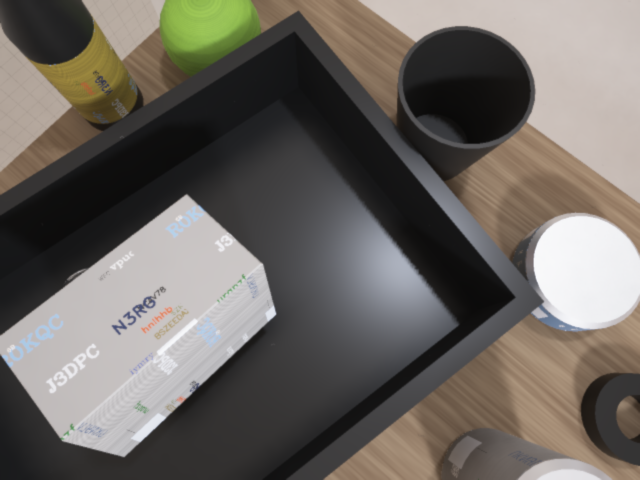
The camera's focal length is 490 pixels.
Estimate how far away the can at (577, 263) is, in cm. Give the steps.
Physical span ≈ 8.3 cm
Endpoints: (559, 216), (602, 327)
Span in the image = √((602 − 559)² + (327 − 216)²) = 119 px
Distance from the camera = focal length × physical span / span in the image = 490 × 8.3 / 119 = 34.2 cm
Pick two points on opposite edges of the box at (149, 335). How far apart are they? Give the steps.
Physical span ≈ 9.7 cm
Endpoints: (95, 263), (192, 392)
Span in the image = √((192 − 95)² + (392 − 263)²) = 161 px
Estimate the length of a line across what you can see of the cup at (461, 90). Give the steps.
Physical span ≈ 9.1 cm
Endpoints: (406, 137), (514, 47)
Span in the image = √((514 − 406)² + (137 − 47)²) = 141 px
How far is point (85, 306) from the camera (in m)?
0.25
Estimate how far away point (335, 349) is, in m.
0.36
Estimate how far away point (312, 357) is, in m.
0.36
